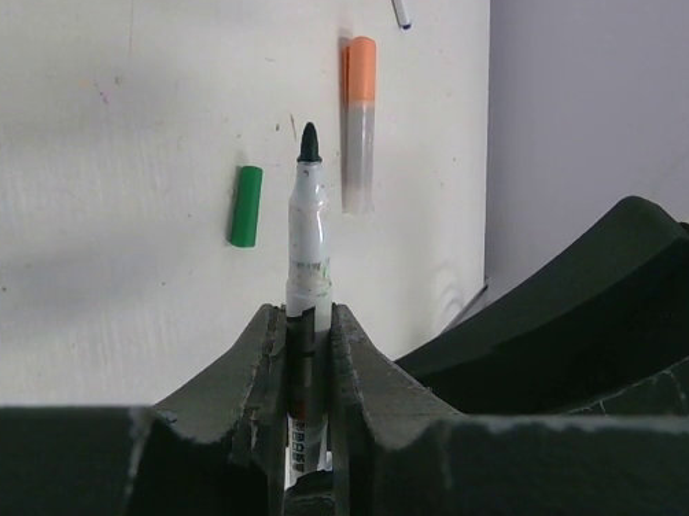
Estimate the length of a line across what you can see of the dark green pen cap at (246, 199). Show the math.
Physical span ≈ 4.1 cm
Edges: (242, 247), (250, 167)
Span in the image = √((250 − 242)² + (247 − 167)²) = 80 px
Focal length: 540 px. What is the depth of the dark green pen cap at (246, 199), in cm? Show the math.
Depth = focal length × physical span ÷ span in the image = 540 × 4.1 ÷ 80 = 27.7 cm
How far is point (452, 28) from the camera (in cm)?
55.8
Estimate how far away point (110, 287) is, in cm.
21.3
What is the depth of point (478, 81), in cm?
66.1
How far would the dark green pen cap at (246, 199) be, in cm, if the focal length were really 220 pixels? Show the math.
Depth = focal length × physical span ÷ span in the image = 220 × 4.1 ÷ 80 = 11.3 cm
